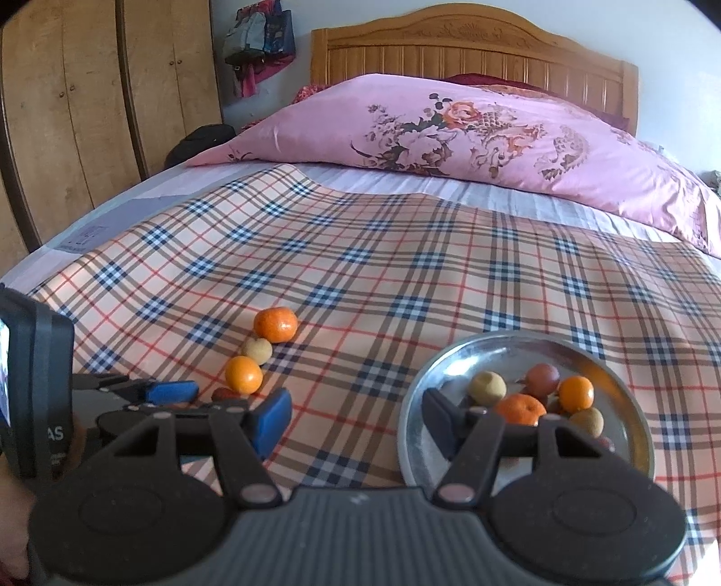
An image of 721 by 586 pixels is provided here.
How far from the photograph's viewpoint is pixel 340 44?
5.137ft

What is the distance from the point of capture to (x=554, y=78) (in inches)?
49.78

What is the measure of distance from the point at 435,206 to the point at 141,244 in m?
0.49

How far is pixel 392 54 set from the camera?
1.52 metres

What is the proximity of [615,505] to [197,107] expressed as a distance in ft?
8.33

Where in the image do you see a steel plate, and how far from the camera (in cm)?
(451, 361), 27.1 cm

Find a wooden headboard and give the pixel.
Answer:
(473,50)

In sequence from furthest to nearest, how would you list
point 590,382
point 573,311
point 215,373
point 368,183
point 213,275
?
point 368,183
point 213,275
point 573,311
point 215,373
point 590,382

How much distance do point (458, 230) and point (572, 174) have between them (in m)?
0.45

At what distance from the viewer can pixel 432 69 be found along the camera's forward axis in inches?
59.15

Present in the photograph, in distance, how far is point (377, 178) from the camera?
760 millimetres

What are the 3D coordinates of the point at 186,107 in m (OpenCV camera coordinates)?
(-1.142, -1.375, 1.685)

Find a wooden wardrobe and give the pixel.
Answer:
[90,113]

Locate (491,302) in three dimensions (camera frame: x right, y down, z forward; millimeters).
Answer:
(147, -16, 356)

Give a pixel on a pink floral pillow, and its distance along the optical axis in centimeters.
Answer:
(473, 131), 67.8 centimeters

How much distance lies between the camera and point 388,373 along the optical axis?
0.970 feet

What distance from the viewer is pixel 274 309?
324 mm

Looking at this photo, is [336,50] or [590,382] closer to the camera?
[590,382]

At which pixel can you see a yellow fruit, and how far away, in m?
(487, 388), 0.247 m

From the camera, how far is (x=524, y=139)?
656mm

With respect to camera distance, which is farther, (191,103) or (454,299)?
(191,103)

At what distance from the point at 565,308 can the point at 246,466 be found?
0.38 meters
